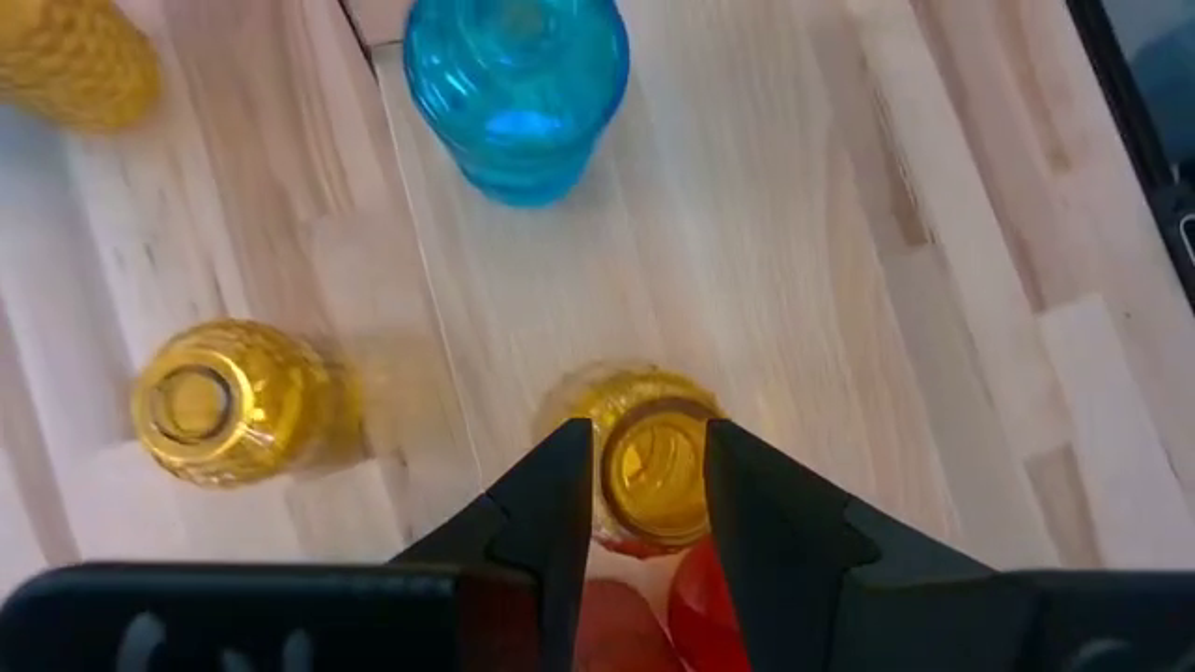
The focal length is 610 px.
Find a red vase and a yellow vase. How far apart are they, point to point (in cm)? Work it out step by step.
Red vase: pixel (702, 626), depth ≈ 20.9 cm
Yellow vase: pixel (243, 402), depth ≈ 19.4 cm
Difference in the image plane ≈ 17.0 cm
Depth difference = 20.9 - 19.4 = 1.5 cm
Distance = sqrt(difference in the image plane^2 + depth difference^2) = sqrt(17.0^2 + 1.5^2) = 17.1 cm
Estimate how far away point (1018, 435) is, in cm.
32.4
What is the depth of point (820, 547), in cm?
6.4
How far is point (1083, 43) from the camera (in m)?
0.353
